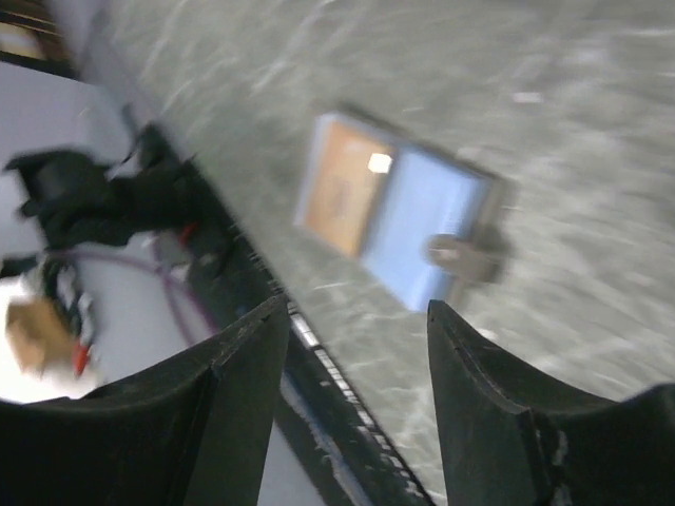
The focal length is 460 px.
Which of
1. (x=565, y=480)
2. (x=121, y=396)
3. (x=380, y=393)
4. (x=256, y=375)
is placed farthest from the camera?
(x=380, y=393)

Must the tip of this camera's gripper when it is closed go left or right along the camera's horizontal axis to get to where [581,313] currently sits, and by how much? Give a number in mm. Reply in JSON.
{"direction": "right", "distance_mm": 127}

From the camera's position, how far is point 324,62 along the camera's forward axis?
0.343 metres

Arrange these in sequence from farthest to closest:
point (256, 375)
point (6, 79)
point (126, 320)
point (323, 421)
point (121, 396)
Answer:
point (126, 320) → point (6, 79) → point (323, 421) → point (256, 375) → point (121, 396)

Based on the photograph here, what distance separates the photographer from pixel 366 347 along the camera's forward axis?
14.27 inches

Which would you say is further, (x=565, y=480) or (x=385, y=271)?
(x=385, y=271)

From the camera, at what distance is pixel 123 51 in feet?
1.891

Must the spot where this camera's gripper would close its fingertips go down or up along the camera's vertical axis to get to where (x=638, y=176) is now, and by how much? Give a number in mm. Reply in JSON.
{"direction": "up", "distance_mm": 55}

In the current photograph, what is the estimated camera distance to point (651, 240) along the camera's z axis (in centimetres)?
21.0

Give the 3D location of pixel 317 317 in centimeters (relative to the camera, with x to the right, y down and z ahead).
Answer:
(-1.6, 5.6, 39.8)

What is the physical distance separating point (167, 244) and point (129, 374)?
30.0 cm

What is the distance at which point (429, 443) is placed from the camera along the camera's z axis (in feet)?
1.089

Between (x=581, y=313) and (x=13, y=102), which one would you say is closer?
(x=581, y=313)

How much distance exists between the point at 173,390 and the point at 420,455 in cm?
30.8

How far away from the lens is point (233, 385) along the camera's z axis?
3.77 inches

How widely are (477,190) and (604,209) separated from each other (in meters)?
0.069

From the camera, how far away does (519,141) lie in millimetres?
248

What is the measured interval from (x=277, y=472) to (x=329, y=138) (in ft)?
1.155

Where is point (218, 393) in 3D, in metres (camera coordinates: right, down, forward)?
(-0.022, 0.026, 0.087)

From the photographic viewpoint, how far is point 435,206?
0.281 m

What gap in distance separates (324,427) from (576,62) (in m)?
0.346

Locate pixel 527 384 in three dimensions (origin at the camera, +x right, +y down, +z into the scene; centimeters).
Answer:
(3.3, 2.3, 7.7)

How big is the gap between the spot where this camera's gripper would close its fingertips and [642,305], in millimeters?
162

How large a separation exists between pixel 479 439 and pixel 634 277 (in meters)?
0.190

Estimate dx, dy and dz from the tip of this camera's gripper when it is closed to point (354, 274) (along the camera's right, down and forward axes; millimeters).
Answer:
(8, -1, 209)

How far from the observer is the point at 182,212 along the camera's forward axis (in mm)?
503

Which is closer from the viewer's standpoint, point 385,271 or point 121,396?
point 121,396
